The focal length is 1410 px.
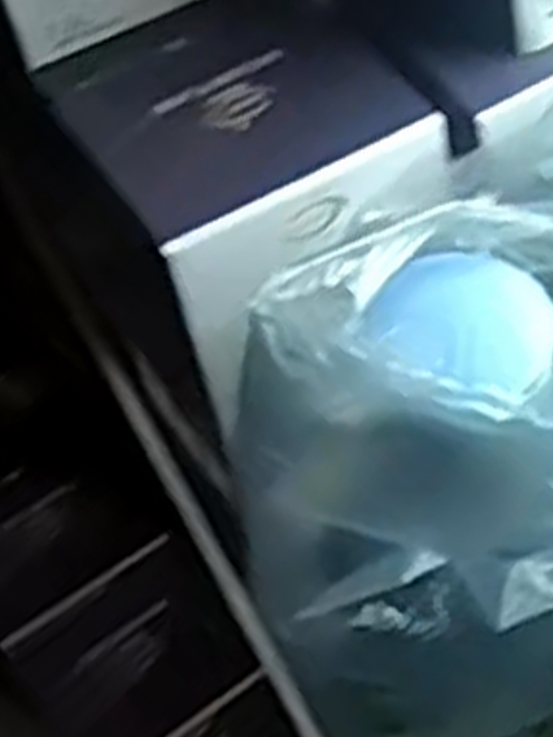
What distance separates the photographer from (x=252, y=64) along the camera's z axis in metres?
0.727

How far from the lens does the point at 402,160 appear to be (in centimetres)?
68.7

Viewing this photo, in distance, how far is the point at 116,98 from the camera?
2.418ft

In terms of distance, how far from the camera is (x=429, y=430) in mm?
581

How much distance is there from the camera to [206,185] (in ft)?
2.239

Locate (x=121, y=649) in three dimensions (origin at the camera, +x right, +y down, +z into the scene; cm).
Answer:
(-12.0, 21.6, 113.5)

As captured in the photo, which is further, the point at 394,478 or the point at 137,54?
the point at 137,54

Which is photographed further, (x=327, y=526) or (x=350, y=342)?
(x=327, y=526)

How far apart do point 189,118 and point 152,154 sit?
29 mm

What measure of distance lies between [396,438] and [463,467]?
0.031 m

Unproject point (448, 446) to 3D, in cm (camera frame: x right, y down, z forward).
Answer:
(7.0, 3.1, 58.3)

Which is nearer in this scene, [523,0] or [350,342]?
[350,342]

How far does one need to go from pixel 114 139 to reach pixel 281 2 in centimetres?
13.3

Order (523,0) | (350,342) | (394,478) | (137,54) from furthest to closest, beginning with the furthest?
(137,54) > (523,0) > (394,478) > (350,342)

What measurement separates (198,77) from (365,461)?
9.89 inches

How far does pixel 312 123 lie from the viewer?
69.9 centimetres

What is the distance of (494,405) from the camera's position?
45.8 cm

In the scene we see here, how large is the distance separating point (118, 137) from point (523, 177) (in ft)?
0.686

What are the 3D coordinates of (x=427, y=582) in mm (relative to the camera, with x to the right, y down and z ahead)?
(62, 87, 597)

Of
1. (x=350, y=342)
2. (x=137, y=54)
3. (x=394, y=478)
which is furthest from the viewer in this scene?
(x=137, y=54)

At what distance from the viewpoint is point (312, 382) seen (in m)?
0.483

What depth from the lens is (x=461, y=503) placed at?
59.5 cm
